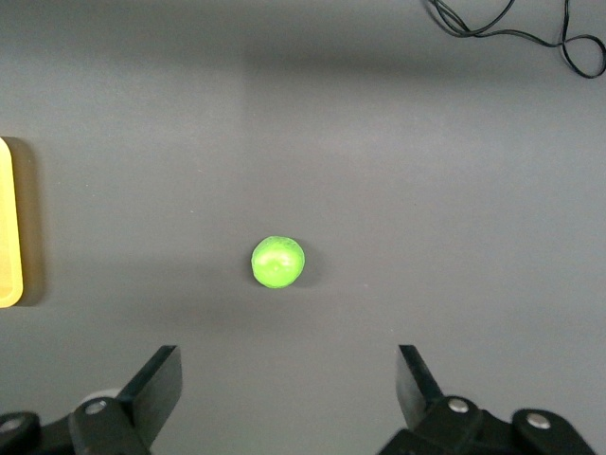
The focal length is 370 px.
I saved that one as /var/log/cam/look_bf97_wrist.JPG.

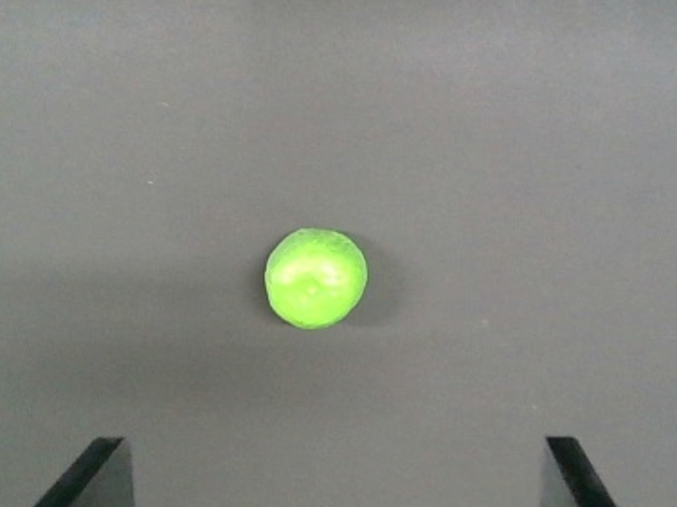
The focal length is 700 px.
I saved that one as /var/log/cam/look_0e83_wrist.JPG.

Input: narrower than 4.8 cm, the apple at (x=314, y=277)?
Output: Nope
